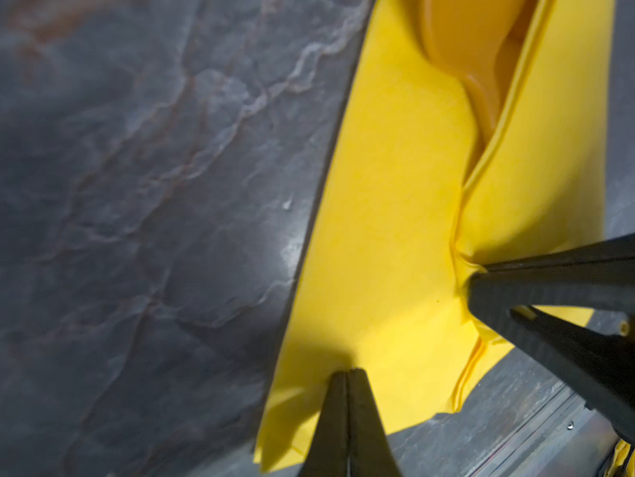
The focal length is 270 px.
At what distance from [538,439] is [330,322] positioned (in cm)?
28.3

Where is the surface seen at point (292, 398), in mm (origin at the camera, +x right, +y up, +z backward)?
(-8, -50, -91)

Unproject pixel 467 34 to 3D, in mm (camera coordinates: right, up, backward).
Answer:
(41, 52, -69)

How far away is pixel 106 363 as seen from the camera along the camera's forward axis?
0.067 m

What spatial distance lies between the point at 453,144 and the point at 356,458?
8.4 cm

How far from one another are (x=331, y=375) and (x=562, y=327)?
0.296ft

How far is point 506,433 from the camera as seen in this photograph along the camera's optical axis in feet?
0.620

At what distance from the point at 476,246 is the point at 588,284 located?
3.4 centimetres

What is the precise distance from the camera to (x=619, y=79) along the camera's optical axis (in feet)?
0.351

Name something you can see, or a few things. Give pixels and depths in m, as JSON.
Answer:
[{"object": "flat napkin", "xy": [390, 227], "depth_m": 0.083}, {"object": "spoon", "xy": [464, 41], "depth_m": 0.069}]

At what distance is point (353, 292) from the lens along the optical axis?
0.283 ft

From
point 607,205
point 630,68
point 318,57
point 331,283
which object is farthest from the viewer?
point 607,205

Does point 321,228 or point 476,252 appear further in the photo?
point 476,252

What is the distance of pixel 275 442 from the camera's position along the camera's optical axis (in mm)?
94

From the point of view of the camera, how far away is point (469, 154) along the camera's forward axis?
0.084 metres

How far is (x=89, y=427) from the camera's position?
2.78 inches

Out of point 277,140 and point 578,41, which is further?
point 578,41

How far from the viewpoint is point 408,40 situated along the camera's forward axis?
0.216 feet
